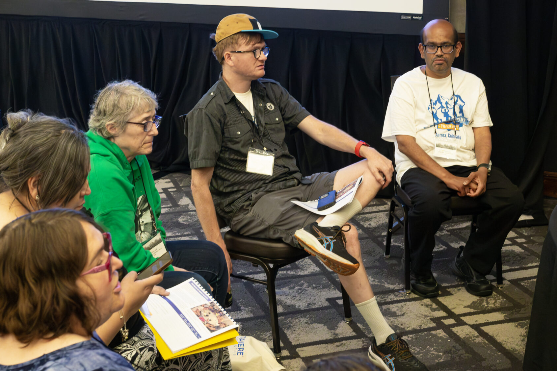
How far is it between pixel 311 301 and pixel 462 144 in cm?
109

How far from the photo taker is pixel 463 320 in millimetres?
2480

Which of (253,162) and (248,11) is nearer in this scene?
(253,162)

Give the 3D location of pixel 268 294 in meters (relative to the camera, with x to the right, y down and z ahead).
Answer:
(-0.05, 0.47, 2.45)

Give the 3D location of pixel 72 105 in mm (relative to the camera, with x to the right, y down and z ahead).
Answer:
(-1725, -669, 4746)

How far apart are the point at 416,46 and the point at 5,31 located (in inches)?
129

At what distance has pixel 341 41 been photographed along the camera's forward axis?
13.3ft

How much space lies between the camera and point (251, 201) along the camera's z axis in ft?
7.67

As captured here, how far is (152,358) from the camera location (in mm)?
1503

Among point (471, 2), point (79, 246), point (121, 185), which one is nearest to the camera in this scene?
point (79, 246)

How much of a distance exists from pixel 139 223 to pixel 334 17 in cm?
248

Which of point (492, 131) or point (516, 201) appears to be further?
point (492, 131)

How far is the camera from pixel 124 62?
15.0 ft

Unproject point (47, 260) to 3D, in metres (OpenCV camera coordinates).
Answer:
(-0.37, 0.12, 0.91)

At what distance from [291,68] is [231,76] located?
6.19 feet

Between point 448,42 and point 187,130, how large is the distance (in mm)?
1379

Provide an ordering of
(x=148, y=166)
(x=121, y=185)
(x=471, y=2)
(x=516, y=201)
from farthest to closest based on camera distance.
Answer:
(x=471, y=2)
(x=516, y=201)
(x=148, y=166)
(x=121, y=185)

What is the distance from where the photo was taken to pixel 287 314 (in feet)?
8.43

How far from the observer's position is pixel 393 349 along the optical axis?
214cm

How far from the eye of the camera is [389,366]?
83.4 inches

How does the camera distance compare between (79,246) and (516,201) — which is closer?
(79,246)

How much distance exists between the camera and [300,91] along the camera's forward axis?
14.2ft

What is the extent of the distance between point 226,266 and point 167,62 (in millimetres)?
2800
